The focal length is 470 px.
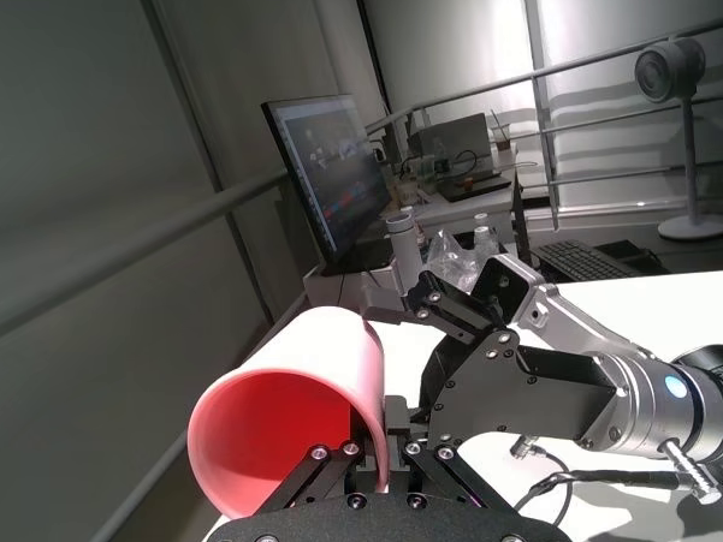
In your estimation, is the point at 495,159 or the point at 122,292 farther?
the point at 495,159

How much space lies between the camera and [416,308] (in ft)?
0.695

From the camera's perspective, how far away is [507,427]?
0.823ft

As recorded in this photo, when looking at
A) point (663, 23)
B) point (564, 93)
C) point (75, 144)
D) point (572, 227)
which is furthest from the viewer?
point (572, 227)

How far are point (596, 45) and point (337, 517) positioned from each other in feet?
10.437

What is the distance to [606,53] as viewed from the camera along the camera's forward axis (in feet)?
8.668

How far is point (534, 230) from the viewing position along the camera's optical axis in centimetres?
327.1

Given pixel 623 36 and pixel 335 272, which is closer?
pixel 335 272

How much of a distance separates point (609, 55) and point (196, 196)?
249.2cm

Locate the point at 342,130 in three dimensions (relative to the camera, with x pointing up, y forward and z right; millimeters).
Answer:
(403, 1353, -55)

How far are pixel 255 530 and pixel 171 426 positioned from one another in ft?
3.518

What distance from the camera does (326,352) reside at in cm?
15.9

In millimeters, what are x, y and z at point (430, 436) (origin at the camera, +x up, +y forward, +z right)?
(-88, 248, 36)

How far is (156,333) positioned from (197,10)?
997 millimetres

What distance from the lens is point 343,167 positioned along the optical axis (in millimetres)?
1260

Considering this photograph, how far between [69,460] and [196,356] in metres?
0.384

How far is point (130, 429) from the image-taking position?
939 mm

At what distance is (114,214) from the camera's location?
1.002 metres

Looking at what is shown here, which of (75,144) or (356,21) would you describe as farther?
(356,21)

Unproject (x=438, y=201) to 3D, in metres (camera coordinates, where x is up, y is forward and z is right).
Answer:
(0.247, 1.681, 0.273)

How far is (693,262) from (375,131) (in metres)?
1.772

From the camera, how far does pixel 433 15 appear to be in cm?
297.5

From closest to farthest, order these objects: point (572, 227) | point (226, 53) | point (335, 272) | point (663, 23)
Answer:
1. point (335, 272)
2. point (226, 53)
3. point (663, 23)
4. point (572, 227)
